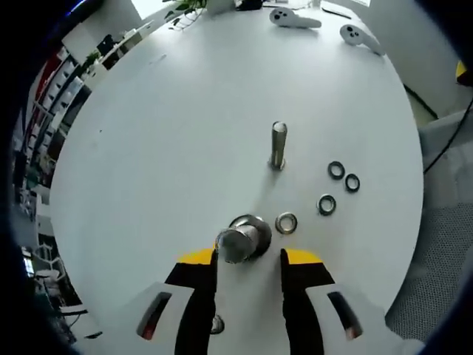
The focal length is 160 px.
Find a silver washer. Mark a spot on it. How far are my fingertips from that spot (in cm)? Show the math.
Where the fingertips would meet: at (243, 241), depth ≈ 12.4 cm
Silver washer: at (284, 216), depth ≈ 13.5 cm
Ahead = object depth − fingertip depth = 13.5 − 12.4 = 1.1 cm
Right of the fingertips ≈ 3.7 cm
Down from the fingertips ≈ -1.9 cm
Distance = √(ahead² + right² + down²) = √(1.1² + 3.7² + (-1.9)²) = 4.3 cm
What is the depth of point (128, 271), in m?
0.140
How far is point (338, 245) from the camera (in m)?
0.120
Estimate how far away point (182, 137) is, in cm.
17.6
